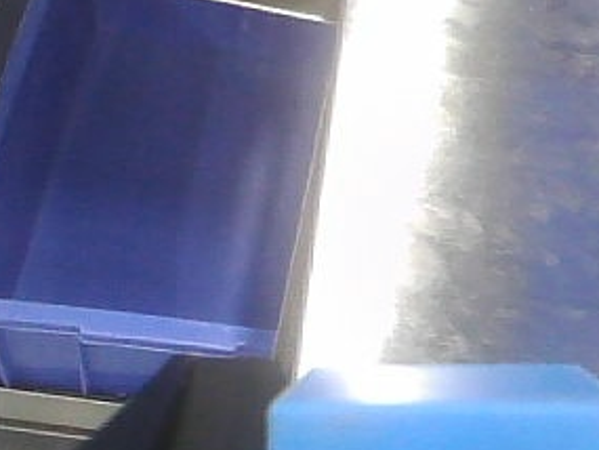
> Could you check which is nearer to the camera, the shiny steel desk at (x=478, y=114) or the blue bin at (x=129, y=181)?
The shiny steel desk
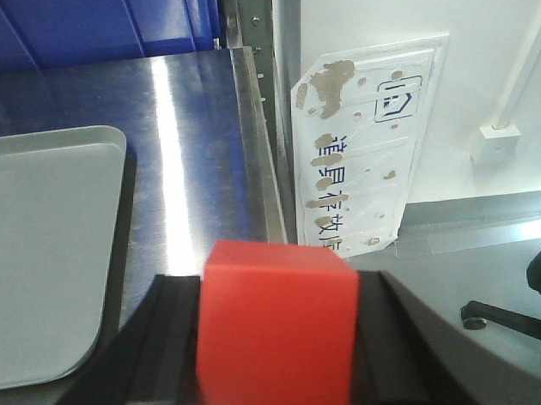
> Could you check which is nearer to the camera, the red block at (x=275, y=326) or the peeling white label at (x=365, y=140)?
The red block
